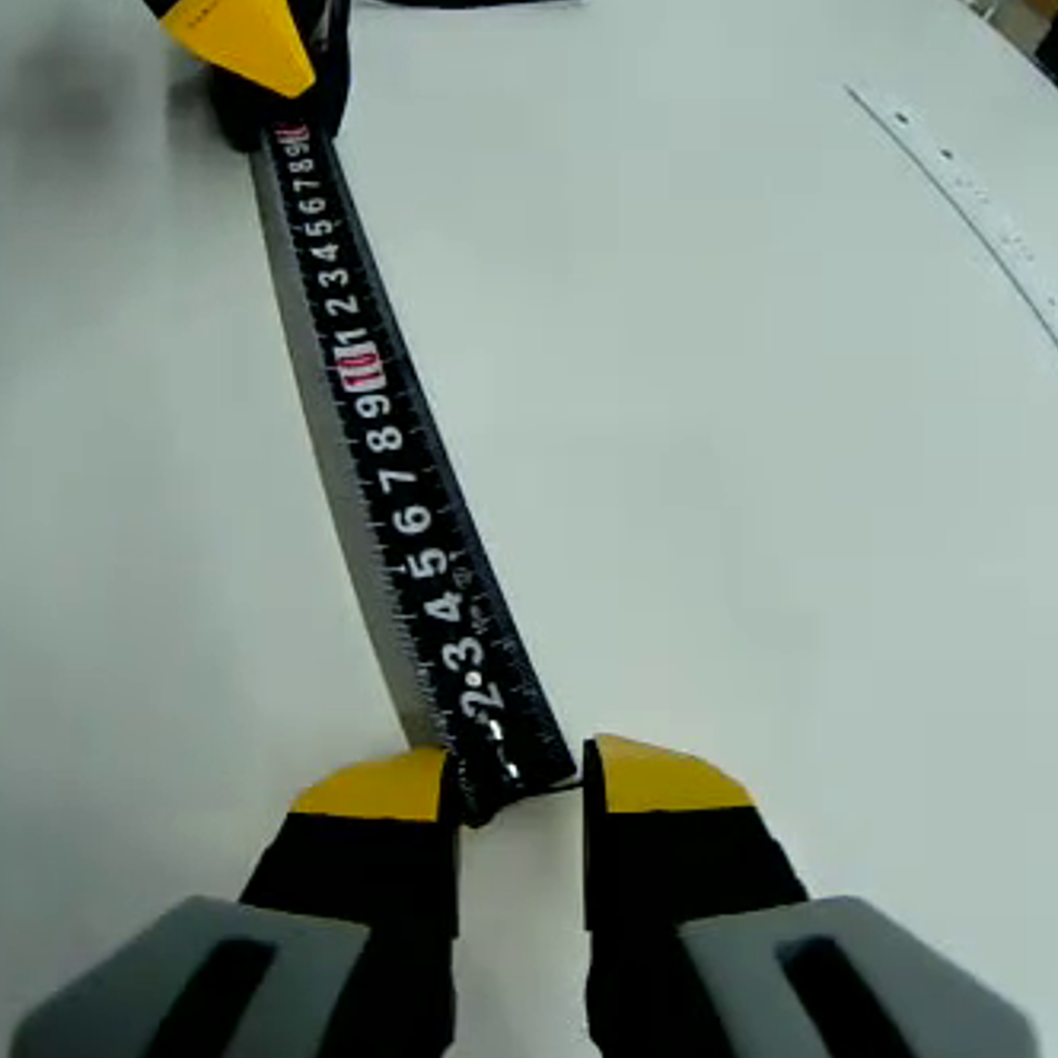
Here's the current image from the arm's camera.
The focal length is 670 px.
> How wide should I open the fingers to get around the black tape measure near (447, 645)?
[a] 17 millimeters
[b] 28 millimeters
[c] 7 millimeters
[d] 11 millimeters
[b] 28 millimeters
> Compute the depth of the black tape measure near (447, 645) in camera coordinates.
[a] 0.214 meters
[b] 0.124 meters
[b] 0.124 meters
